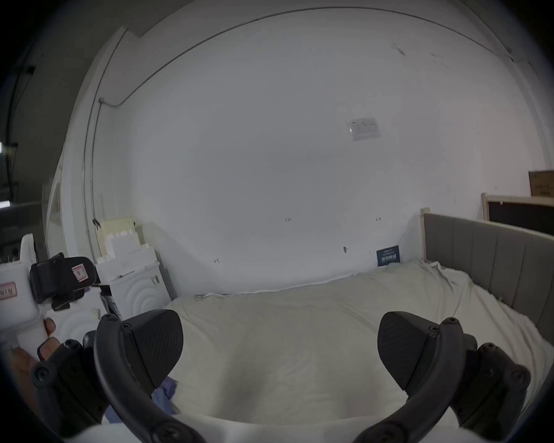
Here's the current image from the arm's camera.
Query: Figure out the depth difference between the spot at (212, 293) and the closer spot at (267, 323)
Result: 61.9 centimeters.
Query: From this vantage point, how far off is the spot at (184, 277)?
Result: 143.5 centimeters.
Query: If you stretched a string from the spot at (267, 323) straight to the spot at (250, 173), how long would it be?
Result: 96.0 centimeters.
